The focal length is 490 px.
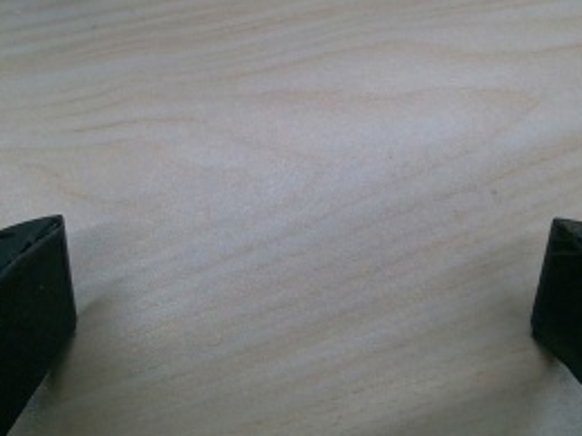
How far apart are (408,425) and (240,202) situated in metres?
0.056

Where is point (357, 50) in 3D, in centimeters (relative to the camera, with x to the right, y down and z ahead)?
(1.7, -4.5, 13.1)

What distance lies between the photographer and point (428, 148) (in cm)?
11.8

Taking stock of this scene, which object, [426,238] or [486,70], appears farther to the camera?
[486,70]

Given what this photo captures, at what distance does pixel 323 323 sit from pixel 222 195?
0.118ft

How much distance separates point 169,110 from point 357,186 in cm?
5.0

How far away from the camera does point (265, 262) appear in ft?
0.338

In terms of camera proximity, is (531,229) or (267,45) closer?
(531,229)

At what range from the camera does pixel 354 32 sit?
0.134 meters

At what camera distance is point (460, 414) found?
92 millimetres

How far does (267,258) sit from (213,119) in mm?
39

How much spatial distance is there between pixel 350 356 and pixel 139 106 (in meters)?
0.078

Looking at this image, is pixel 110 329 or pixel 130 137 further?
pixel 130 137

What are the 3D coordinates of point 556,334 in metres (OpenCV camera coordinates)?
(0.047, 0.021, 0.089)

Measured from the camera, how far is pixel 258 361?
0.309 feet

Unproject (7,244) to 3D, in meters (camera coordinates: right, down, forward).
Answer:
(-0.042, 0.004, 0.070)

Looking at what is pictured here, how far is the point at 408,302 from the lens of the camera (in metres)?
0.101

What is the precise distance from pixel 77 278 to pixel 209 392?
0.120 feet

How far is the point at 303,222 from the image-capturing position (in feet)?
0.353

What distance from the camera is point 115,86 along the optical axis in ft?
0.400

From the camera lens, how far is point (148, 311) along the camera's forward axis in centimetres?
9.7
